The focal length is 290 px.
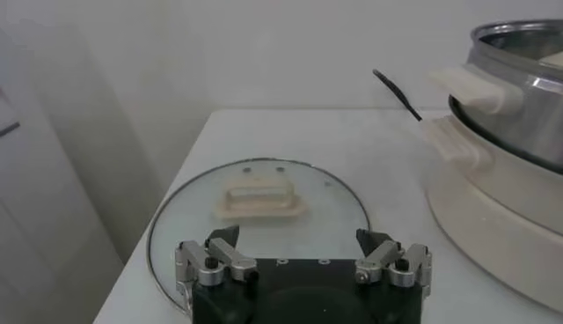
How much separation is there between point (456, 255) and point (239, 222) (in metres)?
0.267

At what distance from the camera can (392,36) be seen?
0.579 m

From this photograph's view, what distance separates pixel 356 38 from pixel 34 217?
2.316ft

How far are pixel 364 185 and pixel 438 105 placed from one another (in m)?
0.361

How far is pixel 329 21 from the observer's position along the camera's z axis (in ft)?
1.846

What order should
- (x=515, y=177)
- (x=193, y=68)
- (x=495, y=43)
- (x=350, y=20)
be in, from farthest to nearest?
1. (x=193, y=68)
2. (x=350, y=20)
3. (x=495, y=43)
4. (x=515, y=177)

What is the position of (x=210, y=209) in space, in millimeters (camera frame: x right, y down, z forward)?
(-100, 63, 399)

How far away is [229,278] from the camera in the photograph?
0.488 feet

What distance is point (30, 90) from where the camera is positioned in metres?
0.525

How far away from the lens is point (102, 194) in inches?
31.84

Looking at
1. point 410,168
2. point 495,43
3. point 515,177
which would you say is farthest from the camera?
point 410,168

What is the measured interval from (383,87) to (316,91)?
14.8 cm

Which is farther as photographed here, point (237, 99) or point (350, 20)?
point (237, 99)

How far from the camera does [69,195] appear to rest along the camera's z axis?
0.606 m

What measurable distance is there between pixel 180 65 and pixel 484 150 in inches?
22.15

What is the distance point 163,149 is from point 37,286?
0.363 m

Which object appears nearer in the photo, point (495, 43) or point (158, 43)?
point (495, 43)

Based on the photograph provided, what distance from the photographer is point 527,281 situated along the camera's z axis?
282 millimetres

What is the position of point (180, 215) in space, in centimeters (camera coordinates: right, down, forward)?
(-13.8, 7.0, 39.0)

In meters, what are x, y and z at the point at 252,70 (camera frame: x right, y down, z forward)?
(-0.064, -0.197, 0.618)

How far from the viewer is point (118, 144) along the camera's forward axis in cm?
71.6

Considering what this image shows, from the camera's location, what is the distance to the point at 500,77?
25.7cm

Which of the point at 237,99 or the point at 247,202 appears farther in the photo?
the point at 237,99
